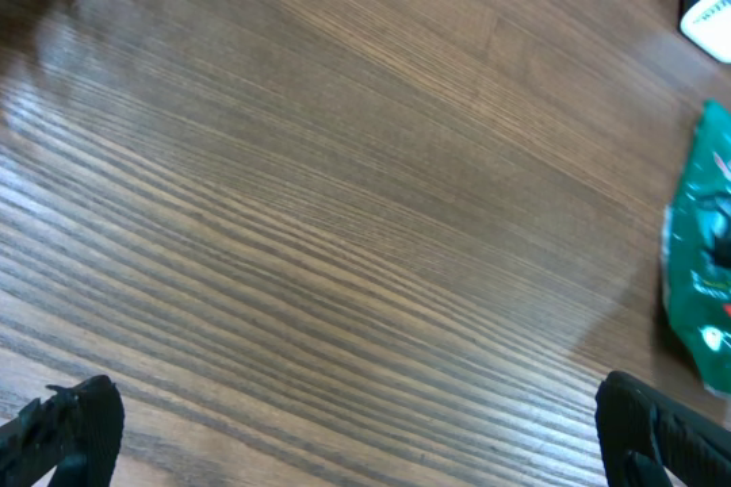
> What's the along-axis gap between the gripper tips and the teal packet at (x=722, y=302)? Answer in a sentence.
Counting only the direction the gripper points, the teal packet at (x=722, y=302) is ahead of the jaw tips by 21.0 cm.
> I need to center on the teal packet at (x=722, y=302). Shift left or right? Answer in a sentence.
Relative to my fingers, the teal packet at (x=722, y=302) is on my right.
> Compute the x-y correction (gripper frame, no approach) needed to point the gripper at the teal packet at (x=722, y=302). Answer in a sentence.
To line the gripper up with the teal packet at (x=722, y=302) in its own frame, it should move 27.1 cm right and 11.4 cm down.
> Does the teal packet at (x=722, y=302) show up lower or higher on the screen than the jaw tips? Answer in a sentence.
In the image, the teal packet at (x=722, y=302) appears higher than the jaw tips.
